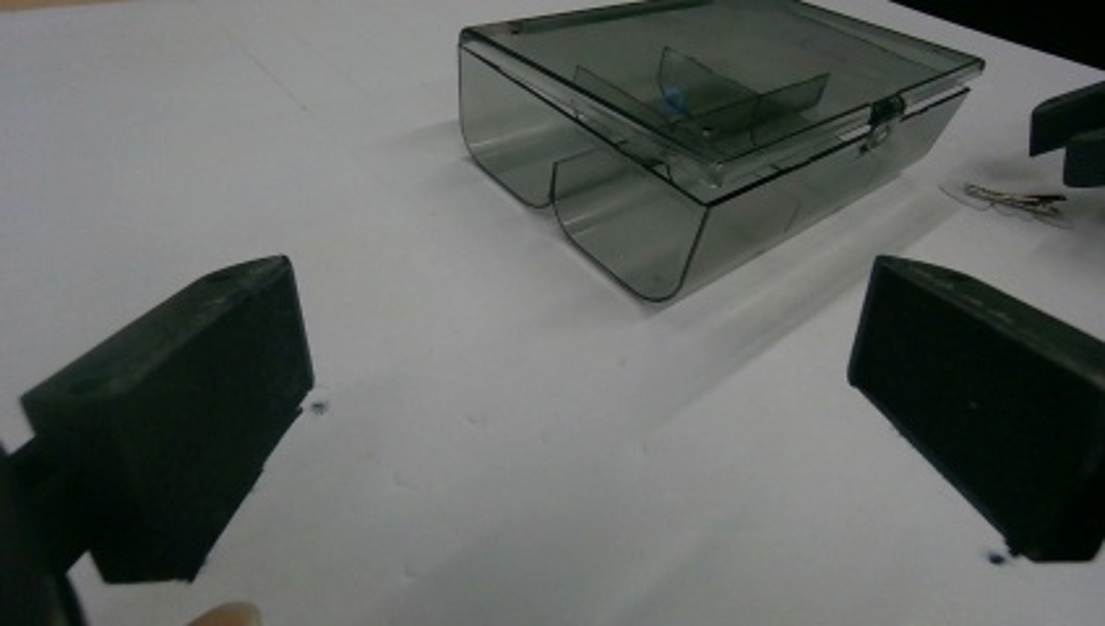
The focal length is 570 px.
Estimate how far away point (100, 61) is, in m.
0.259
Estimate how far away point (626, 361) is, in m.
0.171
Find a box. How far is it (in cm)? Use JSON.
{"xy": [665, 97], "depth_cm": 29.3}
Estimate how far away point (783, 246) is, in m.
0.222
